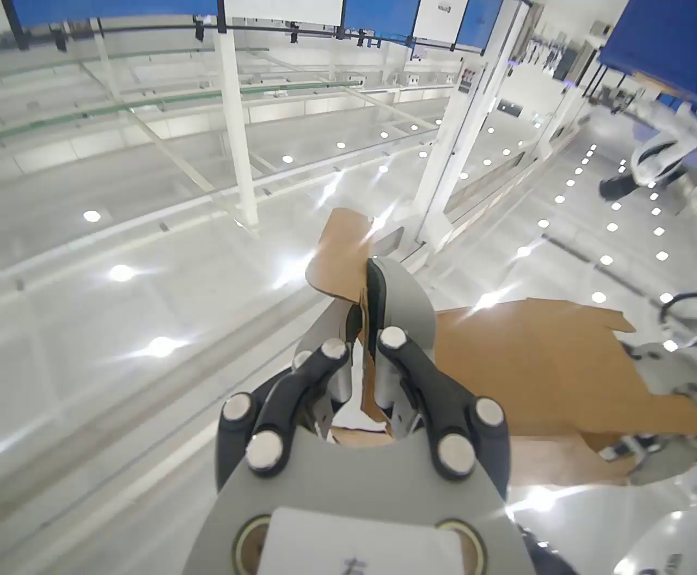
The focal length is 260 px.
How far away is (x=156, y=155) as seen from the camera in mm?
4045

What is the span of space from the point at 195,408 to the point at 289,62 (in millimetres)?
5488

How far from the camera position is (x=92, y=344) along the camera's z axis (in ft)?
9.466

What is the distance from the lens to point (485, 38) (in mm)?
4173

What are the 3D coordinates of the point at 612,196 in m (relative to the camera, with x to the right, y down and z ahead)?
(1.726, -0.519, 1.675)

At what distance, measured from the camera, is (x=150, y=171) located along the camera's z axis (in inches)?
154.63

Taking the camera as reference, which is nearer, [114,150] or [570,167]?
[114,150]

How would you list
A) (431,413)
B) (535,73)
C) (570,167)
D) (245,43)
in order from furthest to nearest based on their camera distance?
(570,167) → (535,73) → (245,43) → (431,413)

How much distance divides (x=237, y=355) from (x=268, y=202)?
2575 mm

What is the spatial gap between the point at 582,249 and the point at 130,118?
8020 mm

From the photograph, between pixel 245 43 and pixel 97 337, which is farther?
pixel 245 43

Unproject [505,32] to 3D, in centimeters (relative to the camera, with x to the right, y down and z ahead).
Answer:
(240.2, -388.2, 394.1)

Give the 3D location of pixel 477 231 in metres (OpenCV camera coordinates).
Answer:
(2.558, -0.882, 5.401)

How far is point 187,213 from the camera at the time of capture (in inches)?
152.47

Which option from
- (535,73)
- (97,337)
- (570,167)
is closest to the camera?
(97,337)

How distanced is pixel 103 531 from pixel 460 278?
19.189 ft

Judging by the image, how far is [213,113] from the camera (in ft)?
13.529

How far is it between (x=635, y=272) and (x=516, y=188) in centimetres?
284.0

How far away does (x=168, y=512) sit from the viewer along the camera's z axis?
2.527 meters

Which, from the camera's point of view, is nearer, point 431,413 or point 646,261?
point 431,413

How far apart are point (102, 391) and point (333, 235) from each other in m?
4.177

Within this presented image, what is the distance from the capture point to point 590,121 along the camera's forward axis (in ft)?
19.459

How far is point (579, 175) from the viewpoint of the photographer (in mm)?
5899
